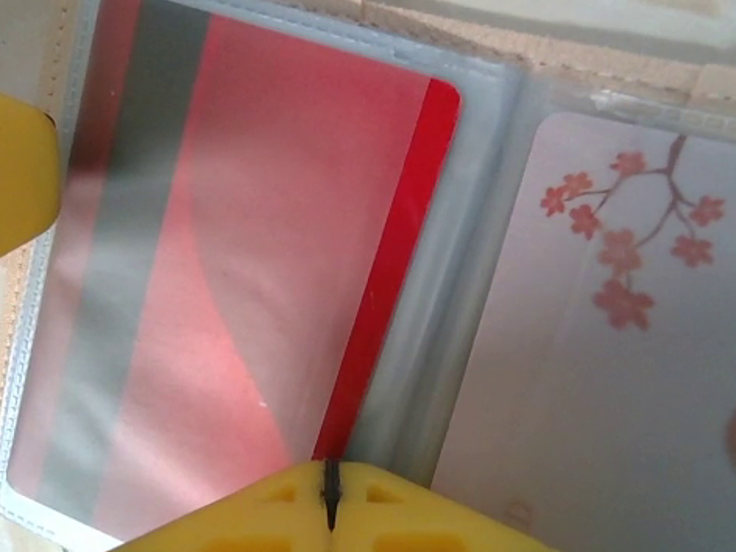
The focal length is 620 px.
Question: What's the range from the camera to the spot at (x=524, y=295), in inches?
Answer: 3.3in

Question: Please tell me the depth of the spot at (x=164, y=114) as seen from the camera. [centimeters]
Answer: 9.7cm

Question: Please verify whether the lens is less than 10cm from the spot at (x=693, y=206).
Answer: yep

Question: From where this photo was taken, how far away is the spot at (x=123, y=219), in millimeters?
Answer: 102mm

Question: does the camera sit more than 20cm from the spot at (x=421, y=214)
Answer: nope

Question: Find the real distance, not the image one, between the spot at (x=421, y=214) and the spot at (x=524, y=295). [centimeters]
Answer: 1.8cm

